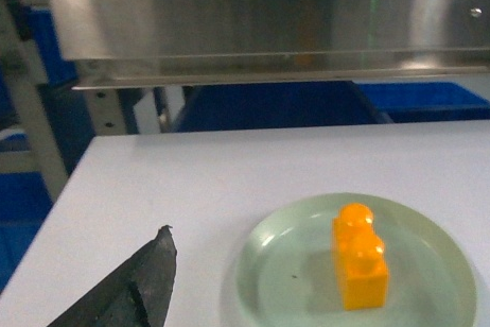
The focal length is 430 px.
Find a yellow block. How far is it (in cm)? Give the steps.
Position in the image: (361, 257)
Endpoints: (350, 203), (368, 308)
Apparent span = sqrt((368 - 350)^2 + (308 - 203)^2) = 107 px
Actual span ≈ 7.7 cm
Depth = focal length * actual span / apparent span = 430 * 7.7 / 107 = 30.9 cm
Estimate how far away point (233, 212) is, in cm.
40.8
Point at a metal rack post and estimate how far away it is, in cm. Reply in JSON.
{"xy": [9, 55], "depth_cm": 55.5}
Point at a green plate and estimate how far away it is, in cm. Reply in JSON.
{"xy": [300, 309], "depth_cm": 31.3}
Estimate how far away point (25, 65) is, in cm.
56.4
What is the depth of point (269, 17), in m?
0.44
